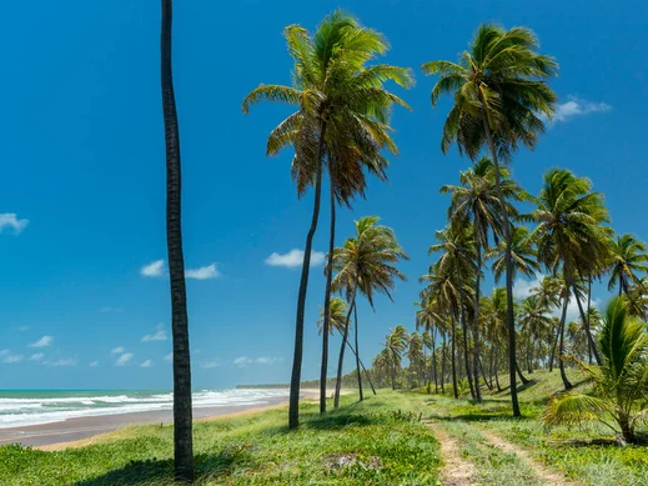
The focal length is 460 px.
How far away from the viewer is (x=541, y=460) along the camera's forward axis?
8.20 meters

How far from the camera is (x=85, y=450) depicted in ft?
54.0

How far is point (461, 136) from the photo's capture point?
22750 mm

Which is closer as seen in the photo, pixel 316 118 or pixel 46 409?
pixel 316 118

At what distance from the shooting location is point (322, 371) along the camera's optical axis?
71.8ft

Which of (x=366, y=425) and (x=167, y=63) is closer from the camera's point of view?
(x=167, y=63)

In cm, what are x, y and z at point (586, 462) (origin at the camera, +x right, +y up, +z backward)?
(424, -355, -733)

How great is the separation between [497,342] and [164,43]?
57583mm

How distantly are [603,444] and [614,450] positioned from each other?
1.09m

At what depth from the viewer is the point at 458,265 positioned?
3283cm

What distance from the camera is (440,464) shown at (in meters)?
8.39

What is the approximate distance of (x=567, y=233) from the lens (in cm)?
2615

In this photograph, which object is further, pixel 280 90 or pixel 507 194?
pixel 507 194

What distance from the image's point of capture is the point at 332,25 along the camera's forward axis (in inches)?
647

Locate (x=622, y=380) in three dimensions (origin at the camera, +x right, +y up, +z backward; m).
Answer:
(6.11, -2.80, -9.27)

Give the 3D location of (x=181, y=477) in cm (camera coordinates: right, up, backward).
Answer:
(-255, -420, -822)

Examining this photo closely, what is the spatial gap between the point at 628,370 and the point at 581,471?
353 centimetres

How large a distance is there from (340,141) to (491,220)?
13.4 meters

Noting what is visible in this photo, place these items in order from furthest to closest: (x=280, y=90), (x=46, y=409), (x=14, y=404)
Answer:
(x=14, y=404)
(x=46, y=409)
(x=280, y=90)

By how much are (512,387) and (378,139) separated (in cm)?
1101

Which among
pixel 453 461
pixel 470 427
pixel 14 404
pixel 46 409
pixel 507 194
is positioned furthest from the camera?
pixel 14 404

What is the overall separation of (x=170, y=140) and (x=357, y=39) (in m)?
9.42

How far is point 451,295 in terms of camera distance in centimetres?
3630
